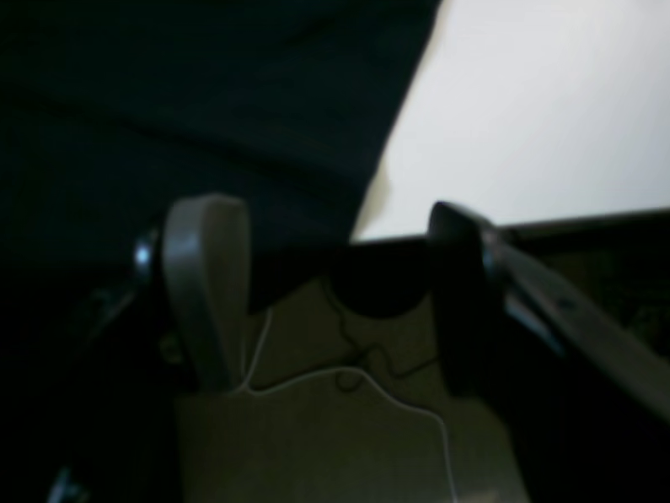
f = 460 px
[request] The point at (402, 141) is how far from the camera?
A) 0.179 m
B) 0.049 m
C) 0.076 m
D) 0.117 m
[reply] A
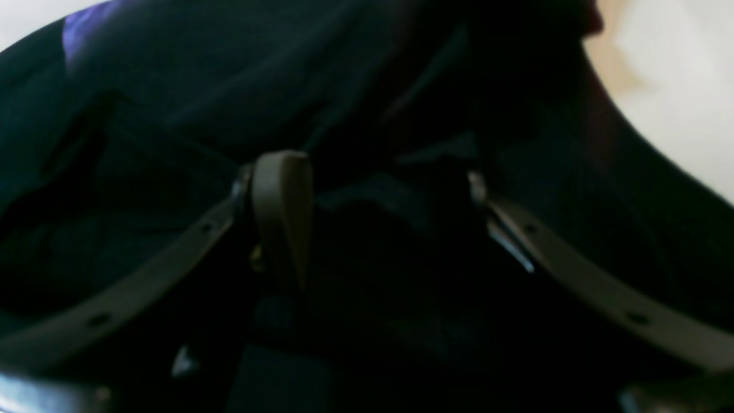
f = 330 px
[request] The point at (589, 58) is how far from the camera?
A) 0.023 m
B) 0.040 m
C) 0.071 m
D) 0.124 m
[reply] D
